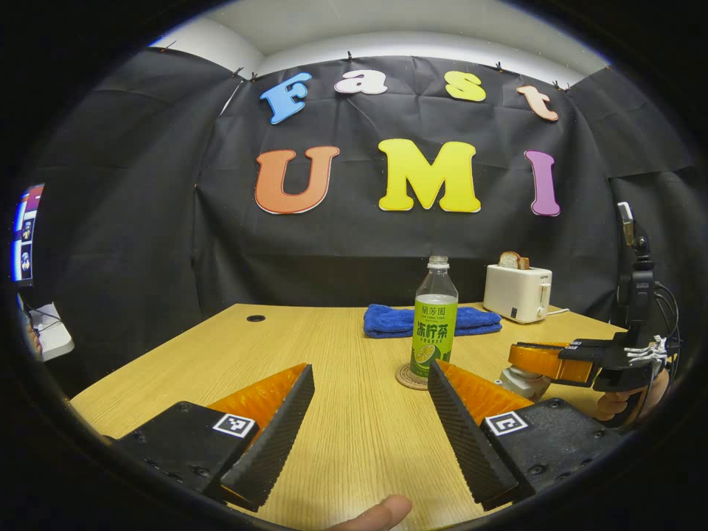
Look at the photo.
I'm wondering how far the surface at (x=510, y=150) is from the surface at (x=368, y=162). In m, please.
0.564 meters.

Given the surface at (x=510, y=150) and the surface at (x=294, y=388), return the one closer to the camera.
The surface at (x=294, y=388).

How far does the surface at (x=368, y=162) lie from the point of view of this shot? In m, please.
0.706 meters.

